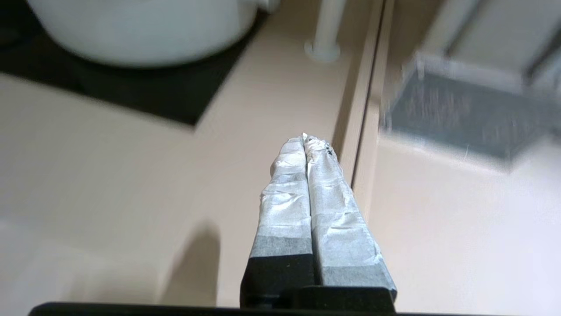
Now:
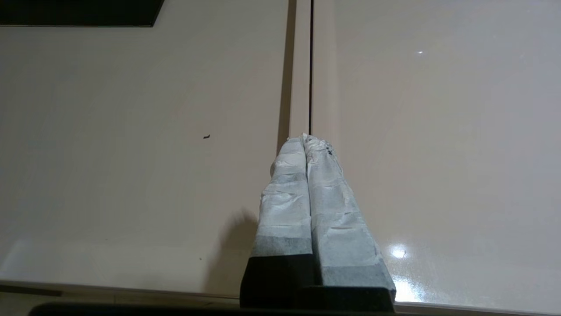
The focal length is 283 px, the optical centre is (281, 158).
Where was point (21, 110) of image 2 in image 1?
[38, 200]
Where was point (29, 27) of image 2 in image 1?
[77, 105]
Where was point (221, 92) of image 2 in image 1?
[239, 237]
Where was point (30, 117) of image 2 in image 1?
[43, 211]
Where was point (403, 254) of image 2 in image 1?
out of view
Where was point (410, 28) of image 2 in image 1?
[446, 211]
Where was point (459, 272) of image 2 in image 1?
out of view
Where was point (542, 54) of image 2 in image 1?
out of view
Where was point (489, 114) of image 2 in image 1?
out of view
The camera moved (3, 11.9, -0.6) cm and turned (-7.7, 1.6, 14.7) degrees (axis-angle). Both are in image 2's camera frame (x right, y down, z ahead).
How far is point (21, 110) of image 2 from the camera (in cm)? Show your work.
Same point in image 1: (38, 200)
Lens distortion: small
With the camera's turn undone = (38, 200) rotated by (7.7, -1.6, -14.7) degrees = (44, 224)
Shift in y = 224 - 110 = 114 px
Pixels from centre = 224 - 158 = 66 px
Depth = (focal length * move down - pixels from centre * move ahead) / shift = (283 * 11.9 - 66 * (-0.6)) / 114 = (3367.7 - (-39.6)) / 114 = 3407.3 / 114 = 29.9 cm
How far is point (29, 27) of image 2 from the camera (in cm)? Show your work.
Same point in image 1: (77, 105)
Lens distortion: small
With the camera's turn undone = (77, 105) rotated by (7.7, -1.6, -14.7) degrees = (48, 121)
Shift in y = 121 - 27 = 94 px
Pixels from centre = 121 - 158 = -37 px
Depth = (focal length * move down - pixels from centre * move ahead) / shift = (283 * 11.9 - (-37) * (-0.6)) / 94 = (3367.7 - 22.2) / 94 = 3345.5 / 94 = 35.6 cm
